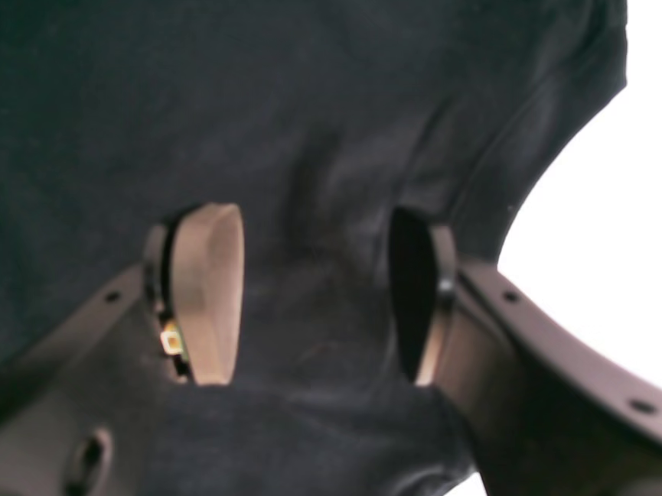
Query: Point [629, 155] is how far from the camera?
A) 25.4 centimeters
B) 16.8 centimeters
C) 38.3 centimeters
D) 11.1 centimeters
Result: B
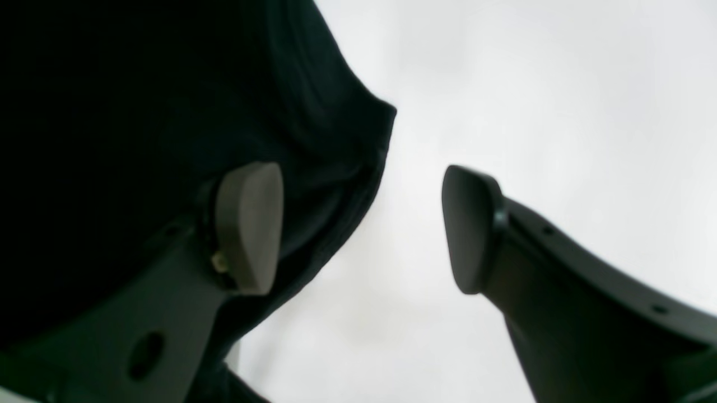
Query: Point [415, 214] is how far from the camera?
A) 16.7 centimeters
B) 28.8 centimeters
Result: A
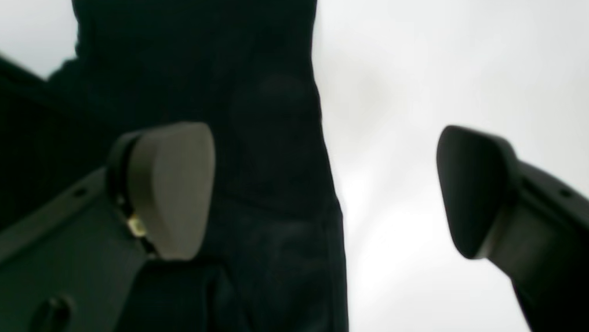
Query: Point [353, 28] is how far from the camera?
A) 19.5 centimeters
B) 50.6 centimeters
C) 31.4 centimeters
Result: A
